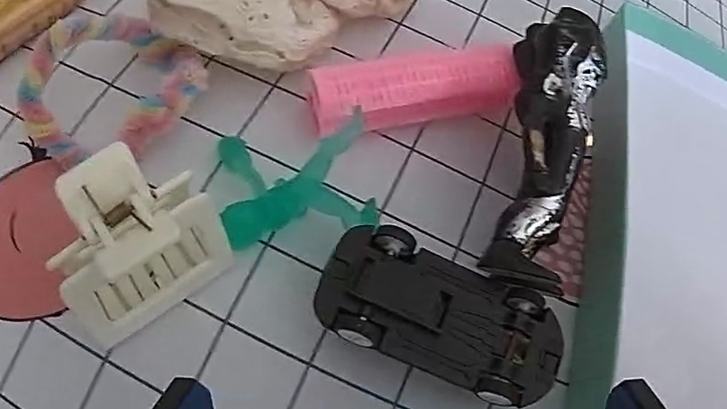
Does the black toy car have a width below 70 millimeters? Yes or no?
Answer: Yes.
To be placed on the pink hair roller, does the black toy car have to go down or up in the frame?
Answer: Up.
